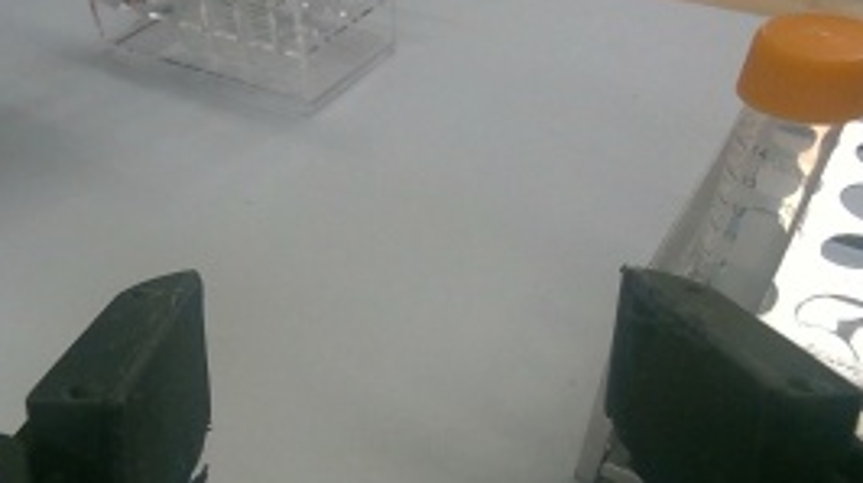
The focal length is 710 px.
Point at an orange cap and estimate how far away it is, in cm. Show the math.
Location: (815, 63)
Opposite edges: (797, 122), (832, 18)
Apparent size = √((832 - 797)² + (122 - 18)²) = 110 px
Actual size ≈ 1.9 cm
Distance from the camera = focal length · actual size / apparent size = 710 · 1.9 / 110 = 12.3 cm
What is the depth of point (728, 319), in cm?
8.6
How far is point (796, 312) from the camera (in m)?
0.149
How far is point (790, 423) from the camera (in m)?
0.070
